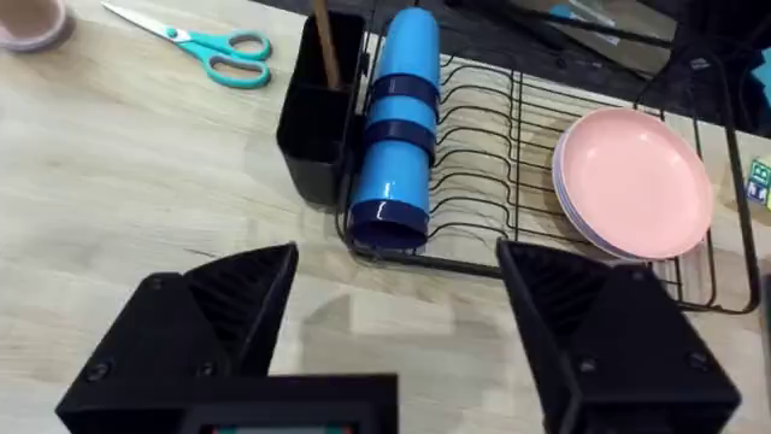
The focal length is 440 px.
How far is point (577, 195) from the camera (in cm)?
48.1
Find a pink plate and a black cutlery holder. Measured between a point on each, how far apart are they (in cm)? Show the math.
Pink plate: at (633, 181), depth ≈ 49.8 cm
Black cutlery holder: at (316, 121), depth ≈ 41.9 cm
Offset in the image plane ≈ 34.8 cm
Depth offset = 49.8 - 41.9 = 7.9 cm
Distance = √(offset in the image plane² + depth offset²) = √(34.8² + 7.9²) = 35.7 cm
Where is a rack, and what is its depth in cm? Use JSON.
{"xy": [517, 157], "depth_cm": 52.3}
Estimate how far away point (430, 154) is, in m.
0.427
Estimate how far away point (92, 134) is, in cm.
45.4
